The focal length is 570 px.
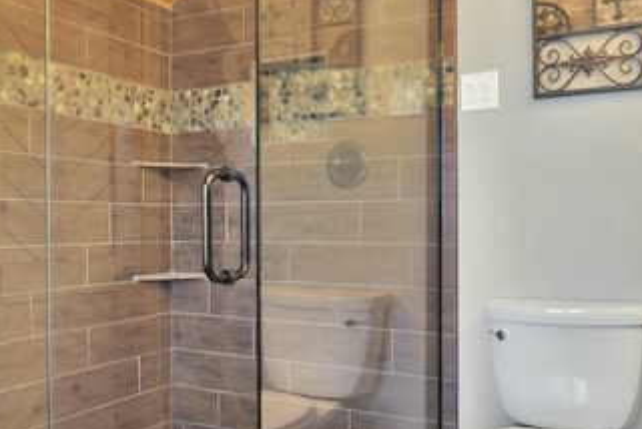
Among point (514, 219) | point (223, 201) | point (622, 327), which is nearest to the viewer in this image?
point (622, 327)

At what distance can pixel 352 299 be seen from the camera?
1949 mm

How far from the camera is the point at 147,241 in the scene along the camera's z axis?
2500mm

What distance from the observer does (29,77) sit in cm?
214

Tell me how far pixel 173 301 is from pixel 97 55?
103 cm

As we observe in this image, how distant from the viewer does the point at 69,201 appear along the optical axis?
2254mm

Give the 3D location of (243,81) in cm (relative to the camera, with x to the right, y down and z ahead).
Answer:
(-30, -54, 237)

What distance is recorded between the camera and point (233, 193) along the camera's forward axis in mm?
2406

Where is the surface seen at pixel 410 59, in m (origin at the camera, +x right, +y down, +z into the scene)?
(0.33, -0.55, 2.00)

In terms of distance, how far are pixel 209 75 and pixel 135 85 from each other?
301mm

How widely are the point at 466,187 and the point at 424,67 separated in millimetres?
462

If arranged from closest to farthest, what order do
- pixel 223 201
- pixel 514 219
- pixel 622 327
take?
1. pixel 622 327
2. pixel 514 219
3. pixel 223 201

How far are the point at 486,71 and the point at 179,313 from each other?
5.27 ft

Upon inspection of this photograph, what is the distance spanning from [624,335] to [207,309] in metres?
1.63

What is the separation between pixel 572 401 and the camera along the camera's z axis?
1515 mm

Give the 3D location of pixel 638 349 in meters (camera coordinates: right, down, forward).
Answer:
(0.90, 0.38, 1.49)

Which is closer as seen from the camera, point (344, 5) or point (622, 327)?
point (622, 327)

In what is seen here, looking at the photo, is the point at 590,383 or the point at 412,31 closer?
the point at 590,383

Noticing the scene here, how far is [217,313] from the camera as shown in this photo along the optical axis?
95.8 inches

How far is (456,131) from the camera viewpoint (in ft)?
6.34

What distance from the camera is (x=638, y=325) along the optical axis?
148 centimetres

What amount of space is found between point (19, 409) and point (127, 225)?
0.76 m
